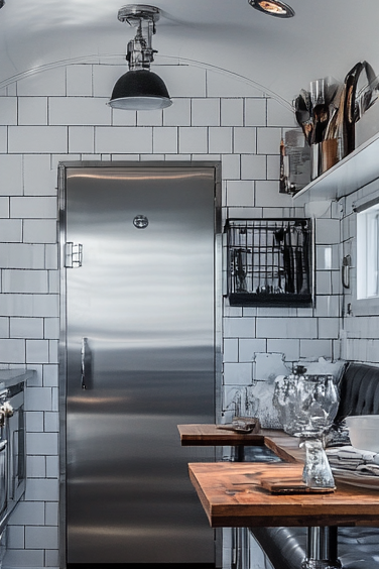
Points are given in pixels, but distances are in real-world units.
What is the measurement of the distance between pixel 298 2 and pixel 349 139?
0.59 metres

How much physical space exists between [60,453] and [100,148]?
160cm

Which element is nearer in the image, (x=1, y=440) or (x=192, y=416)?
(x=1, y=440)

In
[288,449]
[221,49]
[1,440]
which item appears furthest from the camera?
[221,49]

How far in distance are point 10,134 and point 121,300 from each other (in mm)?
1043

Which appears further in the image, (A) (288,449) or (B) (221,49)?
(B) (221,49)

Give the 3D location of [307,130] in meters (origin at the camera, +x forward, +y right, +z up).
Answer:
(4.69, 0.57, 0.74)

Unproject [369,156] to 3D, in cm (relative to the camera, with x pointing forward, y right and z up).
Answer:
(376, 69, 49)

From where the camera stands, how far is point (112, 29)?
4.60 m

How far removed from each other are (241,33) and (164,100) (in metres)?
0.51

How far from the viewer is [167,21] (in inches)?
175

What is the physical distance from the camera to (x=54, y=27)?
445 centimetres

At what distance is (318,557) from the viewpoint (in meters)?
2.20

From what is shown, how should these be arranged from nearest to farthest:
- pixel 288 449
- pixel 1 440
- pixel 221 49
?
pixel 288 449 → pixel 1 440 → pixel 221 49

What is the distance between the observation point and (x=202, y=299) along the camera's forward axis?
502cm

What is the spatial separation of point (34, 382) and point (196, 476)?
292cm

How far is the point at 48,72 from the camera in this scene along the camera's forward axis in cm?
501

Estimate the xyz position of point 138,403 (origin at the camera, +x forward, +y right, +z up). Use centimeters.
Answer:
(495, -26, -61)

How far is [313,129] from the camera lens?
15.1 ft

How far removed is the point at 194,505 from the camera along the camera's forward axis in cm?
493

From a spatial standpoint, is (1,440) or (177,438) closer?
(1,440)

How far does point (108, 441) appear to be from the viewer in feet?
16.2

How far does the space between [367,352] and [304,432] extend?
2.39 m
